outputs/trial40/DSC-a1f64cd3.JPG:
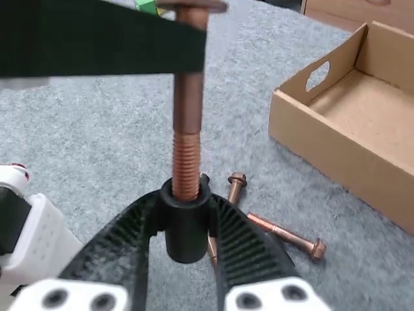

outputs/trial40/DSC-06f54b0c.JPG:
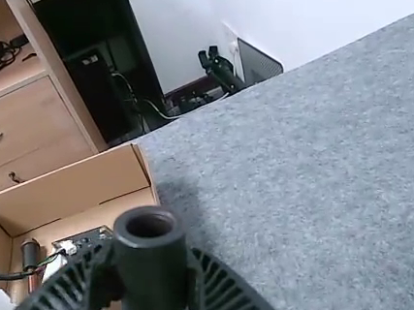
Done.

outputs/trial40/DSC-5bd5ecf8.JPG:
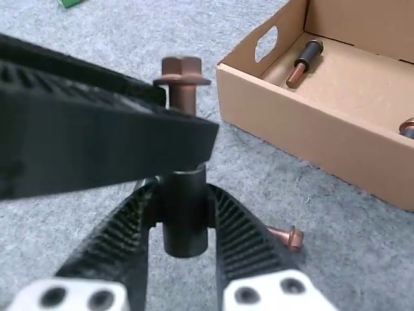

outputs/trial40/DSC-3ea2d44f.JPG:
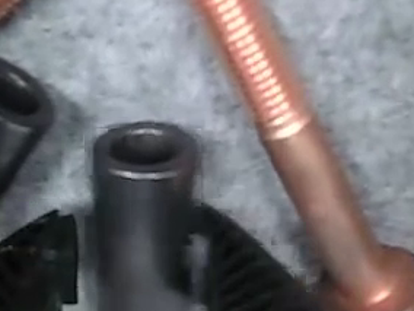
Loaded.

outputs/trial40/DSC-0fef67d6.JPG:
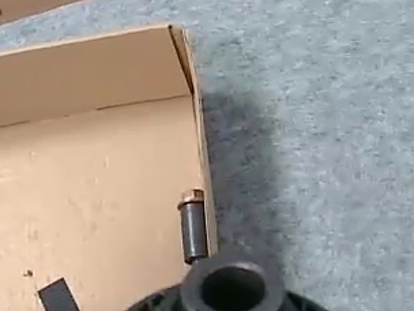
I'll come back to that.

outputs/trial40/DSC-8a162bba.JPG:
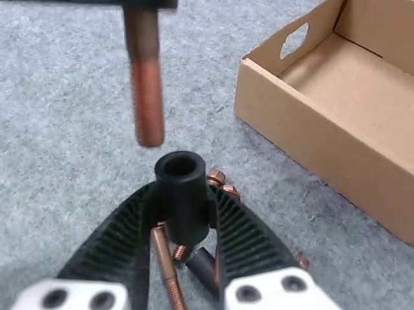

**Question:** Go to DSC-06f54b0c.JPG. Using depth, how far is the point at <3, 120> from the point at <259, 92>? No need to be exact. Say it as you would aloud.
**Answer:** Nine hundred forty-nine millimetres

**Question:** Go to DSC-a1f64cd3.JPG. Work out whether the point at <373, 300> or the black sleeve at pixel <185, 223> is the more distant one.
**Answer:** The point at <373, 300>

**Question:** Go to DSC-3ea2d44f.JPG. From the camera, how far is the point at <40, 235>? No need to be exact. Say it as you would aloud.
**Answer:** One hundred twelve millimetres

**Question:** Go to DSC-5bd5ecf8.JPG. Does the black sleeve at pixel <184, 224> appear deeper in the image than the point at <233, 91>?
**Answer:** Nope

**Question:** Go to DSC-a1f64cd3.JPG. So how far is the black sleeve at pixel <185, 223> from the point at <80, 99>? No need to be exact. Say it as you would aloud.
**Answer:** Three hundred sixty-three millimetres

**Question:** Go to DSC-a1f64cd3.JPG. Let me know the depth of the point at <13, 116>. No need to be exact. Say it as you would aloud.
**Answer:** Four hundred twenty-one millimetres

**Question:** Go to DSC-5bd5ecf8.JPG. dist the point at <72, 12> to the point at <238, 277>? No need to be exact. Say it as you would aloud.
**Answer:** Five hundred thirty-nine millimetres

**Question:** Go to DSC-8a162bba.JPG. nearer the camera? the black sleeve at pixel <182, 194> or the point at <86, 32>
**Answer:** The black sleeve at pixel <182, 194>

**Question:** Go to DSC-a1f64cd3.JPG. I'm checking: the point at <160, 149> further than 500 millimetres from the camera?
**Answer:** Nope

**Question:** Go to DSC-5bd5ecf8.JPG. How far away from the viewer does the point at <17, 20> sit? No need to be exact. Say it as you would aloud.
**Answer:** Five hundred six millimetres

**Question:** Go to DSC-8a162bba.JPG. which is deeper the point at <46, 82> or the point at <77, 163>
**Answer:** The point at <46, 82>

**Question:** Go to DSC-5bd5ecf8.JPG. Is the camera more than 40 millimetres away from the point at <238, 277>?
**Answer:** Yep

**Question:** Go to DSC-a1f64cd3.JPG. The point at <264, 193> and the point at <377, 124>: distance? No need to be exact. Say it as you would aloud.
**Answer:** One hundred fifty-nine millimetres

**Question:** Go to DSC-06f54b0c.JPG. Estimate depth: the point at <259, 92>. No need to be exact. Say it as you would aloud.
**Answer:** Five hundred eighty-six millimetres

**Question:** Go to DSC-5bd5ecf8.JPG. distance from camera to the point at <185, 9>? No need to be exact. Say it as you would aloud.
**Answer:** Four hundred forty-five millimetres

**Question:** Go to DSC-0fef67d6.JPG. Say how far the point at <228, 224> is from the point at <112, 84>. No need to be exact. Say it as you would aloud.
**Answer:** One hundred seventeen millimetres

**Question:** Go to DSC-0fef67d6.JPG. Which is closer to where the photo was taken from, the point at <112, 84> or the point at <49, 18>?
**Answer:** The point at <112, 84>

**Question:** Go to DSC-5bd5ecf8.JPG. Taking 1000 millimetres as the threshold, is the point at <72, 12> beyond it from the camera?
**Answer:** Nope

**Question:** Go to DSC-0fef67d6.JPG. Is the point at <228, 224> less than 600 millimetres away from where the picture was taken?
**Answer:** Yep

